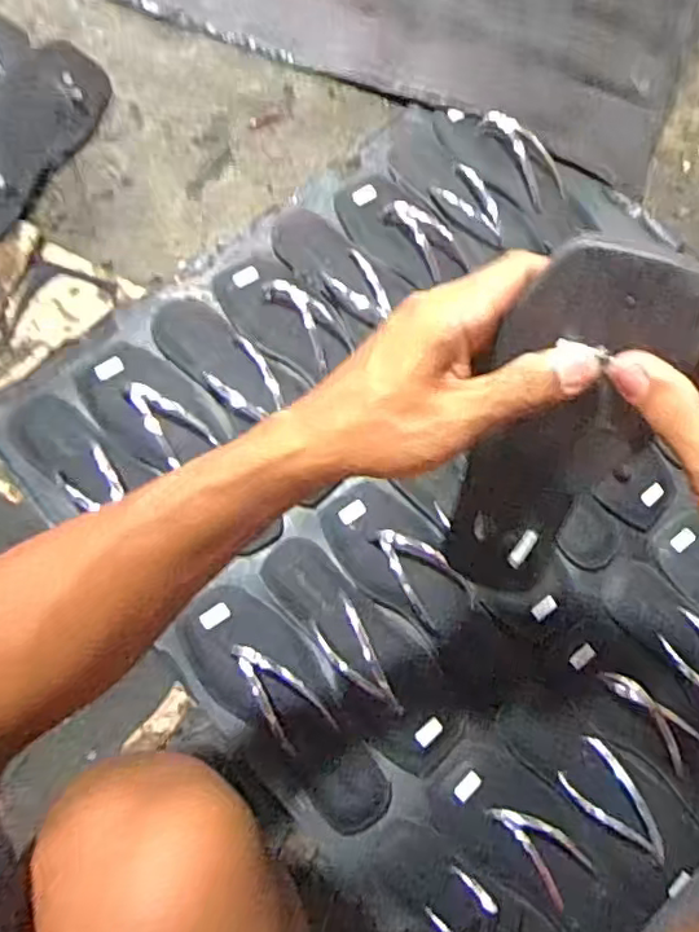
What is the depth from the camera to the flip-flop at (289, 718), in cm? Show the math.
Edge pixels: (197, 602), (387, 807)
True size across the view ≈ 25.5 cm
Apparent size = sqrt((387 - 197)^2 + (807 - 602)^2) = 280 px
Focal length ≈ 720 px
Distance = focal length * true size / apparent size = 720 * 25.5 / 280 = 65.6 cm
